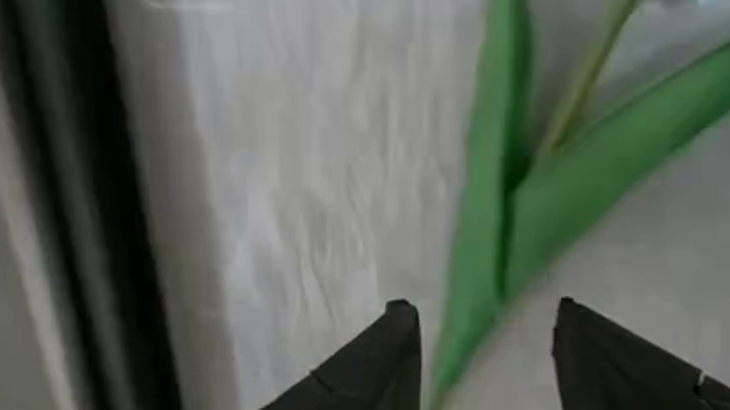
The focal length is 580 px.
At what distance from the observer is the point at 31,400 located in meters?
0.189

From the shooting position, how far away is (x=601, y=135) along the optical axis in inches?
4.48

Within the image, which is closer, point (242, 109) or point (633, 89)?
point (633, 89)

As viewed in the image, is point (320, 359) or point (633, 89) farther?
point (320, 359)

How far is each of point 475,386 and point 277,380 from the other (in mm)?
54

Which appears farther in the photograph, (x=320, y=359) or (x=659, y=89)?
(x=320, y=359)

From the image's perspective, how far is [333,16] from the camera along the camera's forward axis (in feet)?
0.429

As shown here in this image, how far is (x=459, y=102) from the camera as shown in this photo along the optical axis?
0.421 ft

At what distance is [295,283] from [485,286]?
0.048 meters

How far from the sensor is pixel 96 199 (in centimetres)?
14.8

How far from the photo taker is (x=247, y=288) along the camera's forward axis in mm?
152

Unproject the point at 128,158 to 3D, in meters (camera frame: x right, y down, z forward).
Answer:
(-0.059, -0.011, 0.153)

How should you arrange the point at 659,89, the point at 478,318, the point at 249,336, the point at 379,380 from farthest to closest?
the point at 249,336
the point at 478,318
the point at 659,89
the point at 379,380

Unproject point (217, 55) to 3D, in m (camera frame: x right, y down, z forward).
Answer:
(-0.033, -0.034, 0.140)

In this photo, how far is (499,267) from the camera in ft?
0.424

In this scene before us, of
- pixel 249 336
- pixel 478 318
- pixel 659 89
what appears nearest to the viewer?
pixel 659 89

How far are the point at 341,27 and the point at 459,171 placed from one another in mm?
41

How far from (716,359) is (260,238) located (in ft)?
0.379

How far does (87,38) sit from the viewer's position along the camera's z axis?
14.2 centimetres

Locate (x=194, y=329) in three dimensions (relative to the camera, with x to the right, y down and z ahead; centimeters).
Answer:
(-4.6, 3.4, 16.3)

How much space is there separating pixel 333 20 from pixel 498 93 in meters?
0.040

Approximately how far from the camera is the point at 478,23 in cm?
12.2
